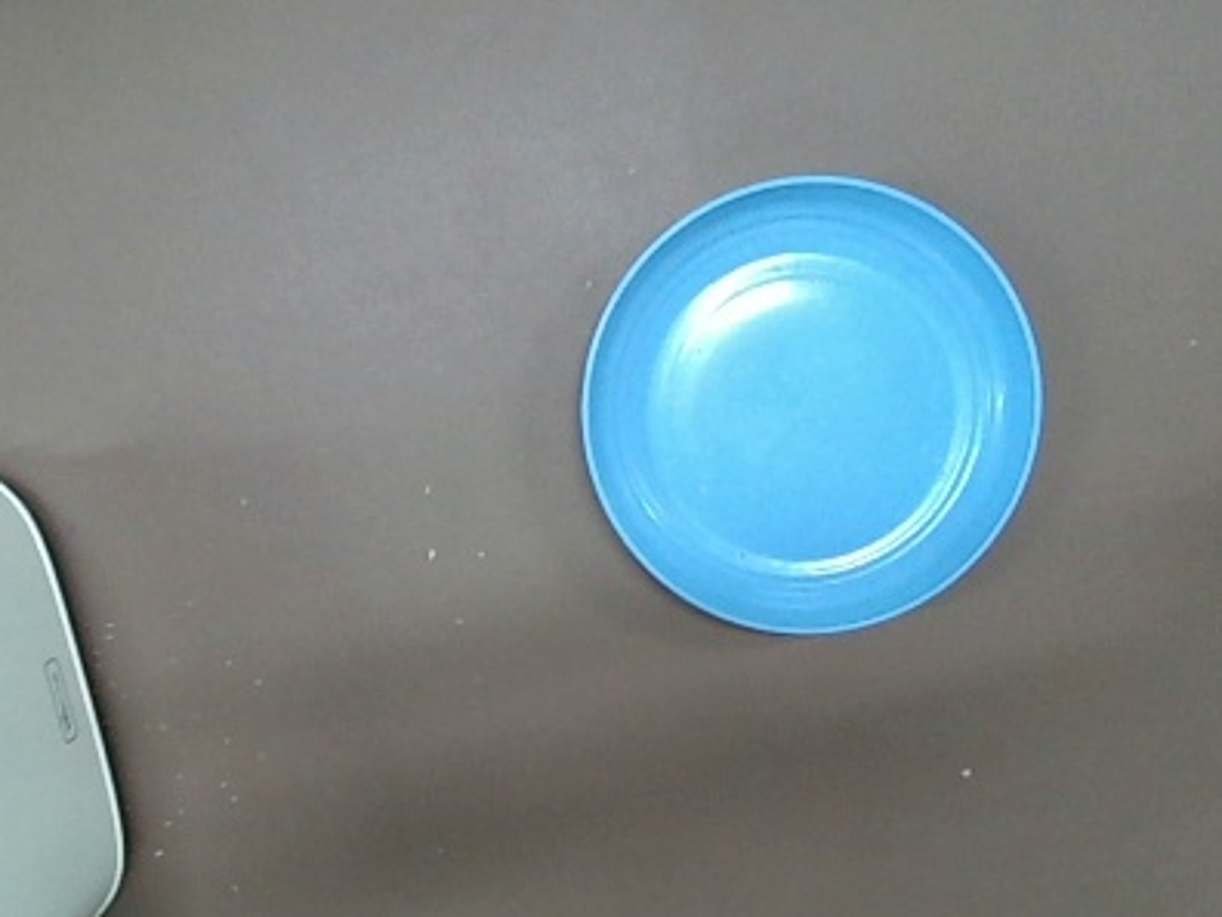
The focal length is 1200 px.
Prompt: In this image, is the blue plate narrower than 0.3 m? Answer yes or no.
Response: yes

